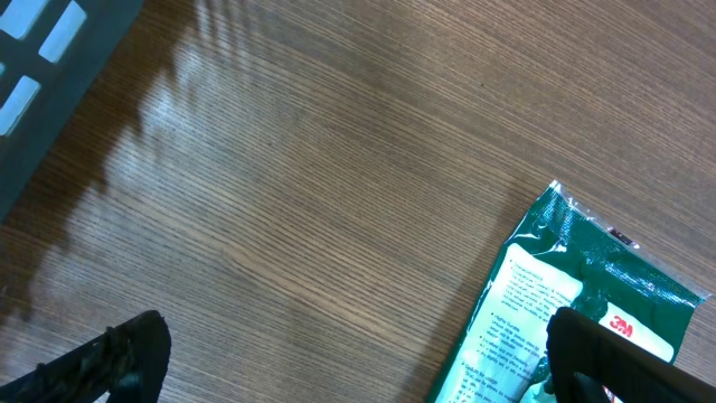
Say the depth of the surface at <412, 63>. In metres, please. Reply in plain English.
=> Depth: 0.229 m.
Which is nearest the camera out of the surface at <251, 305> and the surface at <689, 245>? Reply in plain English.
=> The surface at <251, 305> is the nearer one.
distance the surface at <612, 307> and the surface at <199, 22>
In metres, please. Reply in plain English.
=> That's roughly 0.306 m.
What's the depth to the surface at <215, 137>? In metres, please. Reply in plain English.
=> The camera is 0.209 m from the surface at <215, 137>.
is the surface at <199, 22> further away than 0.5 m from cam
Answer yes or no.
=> no
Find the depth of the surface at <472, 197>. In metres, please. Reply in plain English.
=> Its depth is about 0.229 m.
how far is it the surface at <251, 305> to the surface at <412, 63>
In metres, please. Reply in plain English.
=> approx 0.176 m
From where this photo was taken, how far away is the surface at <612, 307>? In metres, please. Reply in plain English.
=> It's roughly 0.226 m from the lens.
